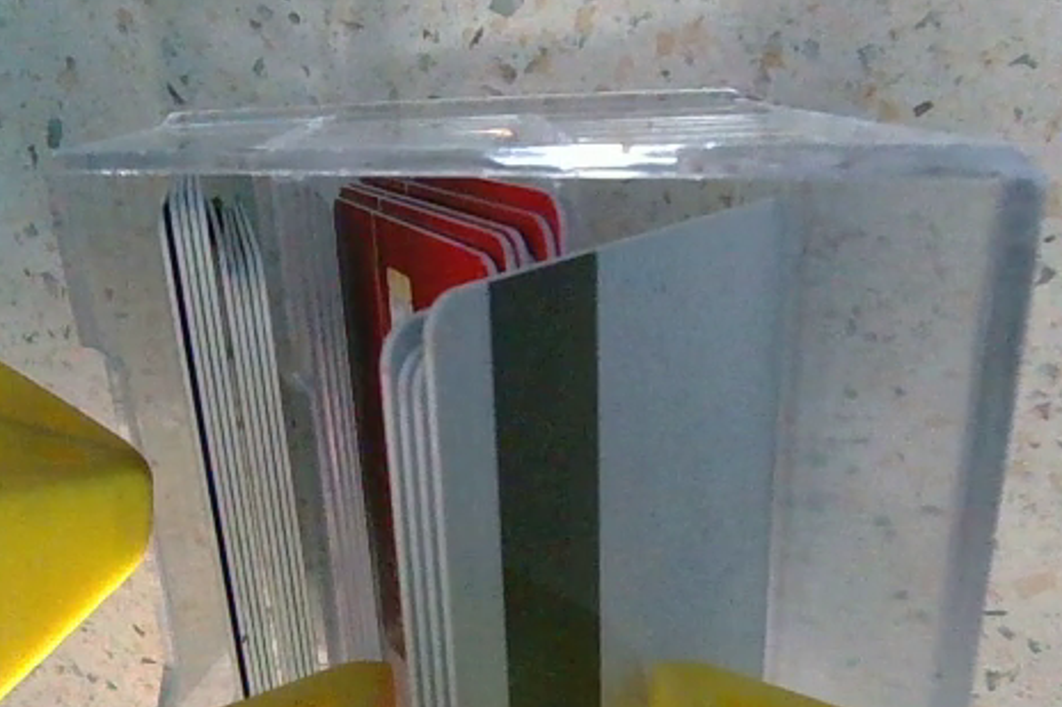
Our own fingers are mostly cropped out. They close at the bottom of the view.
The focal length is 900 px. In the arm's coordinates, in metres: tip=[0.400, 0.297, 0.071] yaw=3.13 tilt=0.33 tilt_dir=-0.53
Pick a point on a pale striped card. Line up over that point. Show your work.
Pale striped card: at (559, 570)
Spot straight below the gripper: (517, 703)
Error right in the picture ≈ 0.005 m
Error up in the picture ≈ 0.018 m
Picture right, in the arm's axes = (cos(yaw), sin(yaw)) = (cos(3.13), sin(3.13)) = (-1.000, 0.012)
Picture up, in the arm's axes = (-sin(yaw), cos(yaw)) = (-0.012, -1.000)
Move = error right × picture right + error up × picture up = 0.005 × (-1.000, 0.012) + 0.018 × (-0.012, -1.000) = (-0.005, -0.018) m
Target = tip + move = (0.400, 0.297) + (-0.005, -0.018) = (0.395, 0.279) m
Distance to move = √((-0.005)² + (-0.018)²) = 0.019 m
Lined up already (within 0.02 m)? 0.019 < 0.02, so yes
